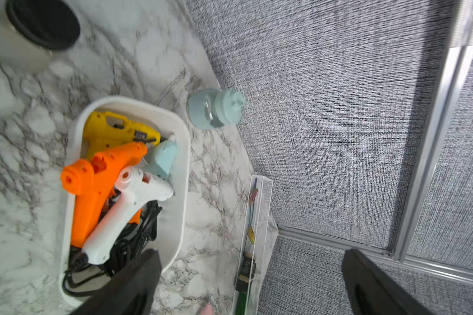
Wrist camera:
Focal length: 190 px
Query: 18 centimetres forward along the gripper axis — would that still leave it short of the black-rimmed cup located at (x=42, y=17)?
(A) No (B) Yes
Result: A
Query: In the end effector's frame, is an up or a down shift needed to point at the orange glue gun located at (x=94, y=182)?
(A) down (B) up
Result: A
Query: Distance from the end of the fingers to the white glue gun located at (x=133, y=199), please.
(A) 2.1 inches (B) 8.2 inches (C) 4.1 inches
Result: B
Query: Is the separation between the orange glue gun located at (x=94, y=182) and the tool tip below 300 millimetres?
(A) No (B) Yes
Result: B
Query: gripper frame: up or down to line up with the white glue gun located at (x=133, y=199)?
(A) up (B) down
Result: B
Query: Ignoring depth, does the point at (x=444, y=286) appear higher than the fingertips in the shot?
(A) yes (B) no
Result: B
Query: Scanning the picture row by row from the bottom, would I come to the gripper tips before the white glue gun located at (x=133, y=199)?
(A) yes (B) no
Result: A
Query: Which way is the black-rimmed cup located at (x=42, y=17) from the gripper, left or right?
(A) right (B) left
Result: B
